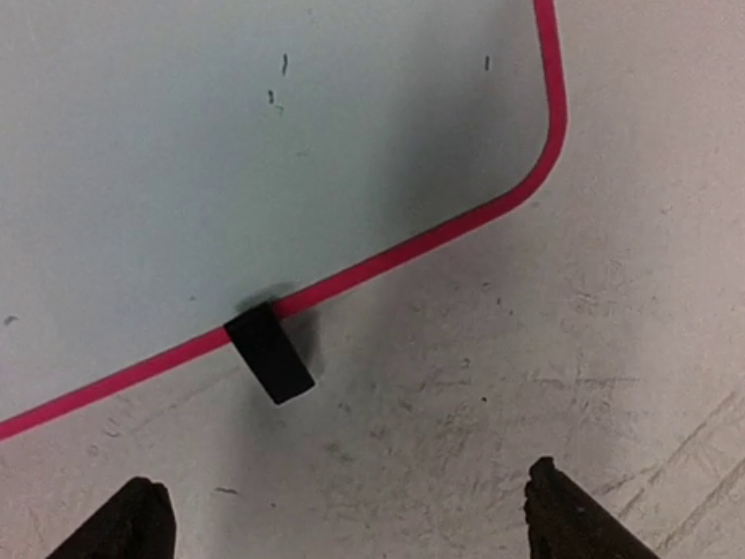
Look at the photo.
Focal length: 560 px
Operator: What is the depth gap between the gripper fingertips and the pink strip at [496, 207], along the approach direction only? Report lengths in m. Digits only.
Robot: 0.104
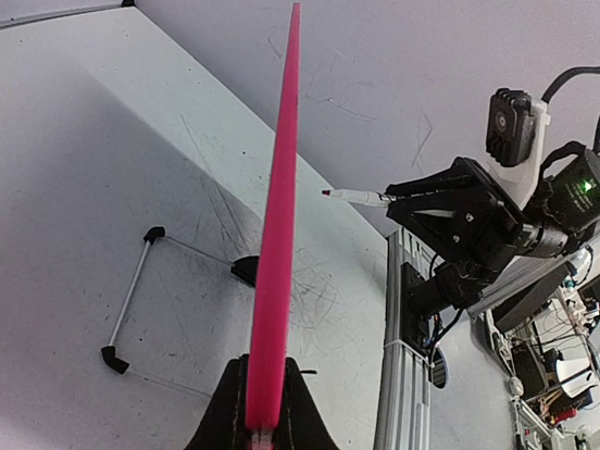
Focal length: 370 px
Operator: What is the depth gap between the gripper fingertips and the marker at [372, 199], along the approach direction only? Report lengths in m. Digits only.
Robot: 0.171
